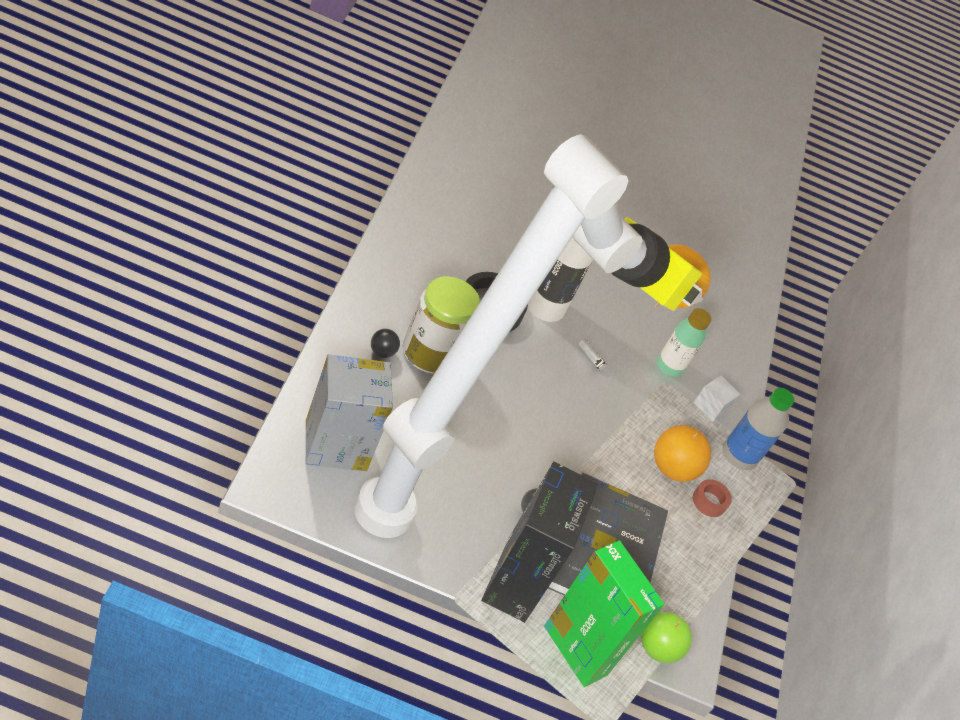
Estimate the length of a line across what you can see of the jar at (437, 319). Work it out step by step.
Physical size ≈ 13.3 cm
Edge pixels: (410, 362), (462, 280)
Size in pixels = √((462 − 410)² + (362 − 280)²) = 97 px
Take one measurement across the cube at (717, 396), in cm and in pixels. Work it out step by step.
Physical size ≈ 5.4 cm
Edge pixels: (703, 411), (729, 385)
Size in pixels = √((729 − 703)² + (411 − 385)²) = 37 px
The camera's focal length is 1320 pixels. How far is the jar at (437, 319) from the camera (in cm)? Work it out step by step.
Depth = focal length × physical size / size in pixels = 1320 × 13.3 / 97 = 181.0 cm
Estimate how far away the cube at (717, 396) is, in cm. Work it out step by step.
Depth = focal length × physical size / size in pixels = 1320 × 5.4 / 37 = 192.6 cm
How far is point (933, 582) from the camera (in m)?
1.966
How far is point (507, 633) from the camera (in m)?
1.570
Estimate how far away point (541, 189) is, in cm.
211.3
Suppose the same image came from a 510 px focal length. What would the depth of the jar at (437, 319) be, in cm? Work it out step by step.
Depth = focal length × physical size / size in pixels = 510 × 13.3 / 97 = 69.9 cm
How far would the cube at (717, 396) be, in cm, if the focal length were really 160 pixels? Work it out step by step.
Depth = focal length × physical size / size in pixels = 160 × 5.4 / 37 = 23.4 cm
